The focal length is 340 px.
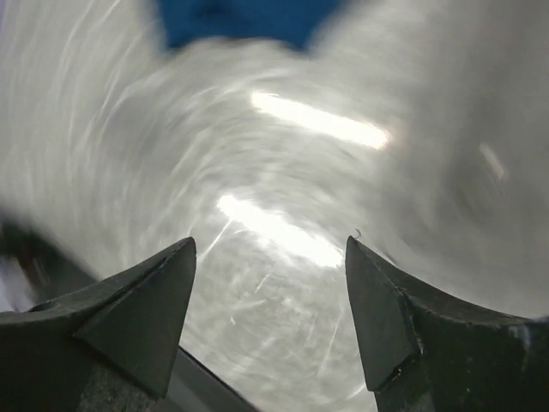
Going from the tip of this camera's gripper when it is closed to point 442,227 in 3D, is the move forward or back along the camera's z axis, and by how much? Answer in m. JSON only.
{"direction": "forward", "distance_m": 0.130}

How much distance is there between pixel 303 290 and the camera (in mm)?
342

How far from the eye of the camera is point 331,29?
0.320m

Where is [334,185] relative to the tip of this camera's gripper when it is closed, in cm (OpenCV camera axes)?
(5.7, -3.6, 17.4)

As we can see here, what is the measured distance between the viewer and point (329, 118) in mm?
324

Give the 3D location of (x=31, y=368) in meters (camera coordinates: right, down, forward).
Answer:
(-0.042, 0.028, 0.057)

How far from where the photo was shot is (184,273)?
0.432 feet

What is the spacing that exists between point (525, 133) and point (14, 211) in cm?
78.3

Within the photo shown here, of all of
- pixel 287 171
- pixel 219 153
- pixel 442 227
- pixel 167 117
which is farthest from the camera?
pixel 167 117

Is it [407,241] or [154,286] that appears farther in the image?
[407,241]

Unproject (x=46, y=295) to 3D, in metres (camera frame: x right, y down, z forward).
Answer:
(-0.400, 0.156, 0.569)

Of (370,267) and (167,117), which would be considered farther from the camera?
(167,117)

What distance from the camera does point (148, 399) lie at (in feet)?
0.322

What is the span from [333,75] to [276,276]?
0.210m

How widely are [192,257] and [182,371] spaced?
350mm

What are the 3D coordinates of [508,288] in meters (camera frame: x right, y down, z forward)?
(0.176, 0.065, 0.258)

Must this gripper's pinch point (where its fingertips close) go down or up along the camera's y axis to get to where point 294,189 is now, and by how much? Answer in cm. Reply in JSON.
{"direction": "up", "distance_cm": 3.4}

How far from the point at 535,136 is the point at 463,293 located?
0.132 meters

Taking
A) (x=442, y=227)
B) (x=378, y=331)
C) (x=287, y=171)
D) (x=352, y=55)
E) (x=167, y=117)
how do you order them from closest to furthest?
1. (x=378, y=331)
2. (x=442, y=227)
3. (x=352, y=55)
4. (x=287, y=171)
5. (x=167, y=117)

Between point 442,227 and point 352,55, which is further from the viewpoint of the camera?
point 352,55

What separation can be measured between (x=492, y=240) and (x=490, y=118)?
0.095 meters

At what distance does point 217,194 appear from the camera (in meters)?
0.392

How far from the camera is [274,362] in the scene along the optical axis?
0.361 m

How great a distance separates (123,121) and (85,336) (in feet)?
1.514

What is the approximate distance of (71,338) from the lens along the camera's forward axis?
0.063 meters

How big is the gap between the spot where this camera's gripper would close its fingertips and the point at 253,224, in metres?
0.221

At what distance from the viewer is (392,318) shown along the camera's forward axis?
0.278 ft
